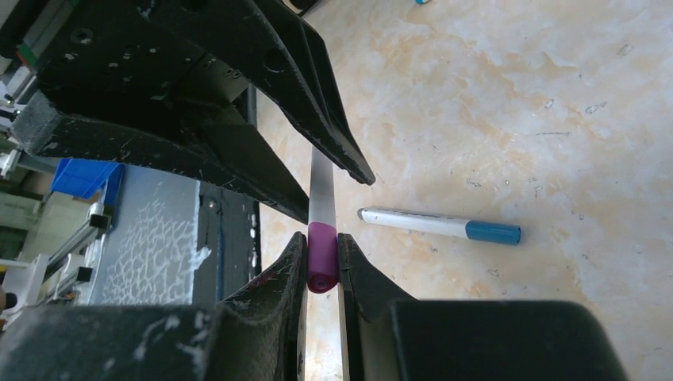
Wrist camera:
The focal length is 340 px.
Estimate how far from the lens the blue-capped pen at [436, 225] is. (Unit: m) 0.238 meters
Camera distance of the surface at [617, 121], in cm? 19.4 centimeters
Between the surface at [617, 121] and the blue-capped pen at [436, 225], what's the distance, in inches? 4.7 inches
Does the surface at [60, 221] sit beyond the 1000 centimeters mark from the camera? no
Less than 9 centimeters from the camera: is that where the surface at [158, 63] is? no
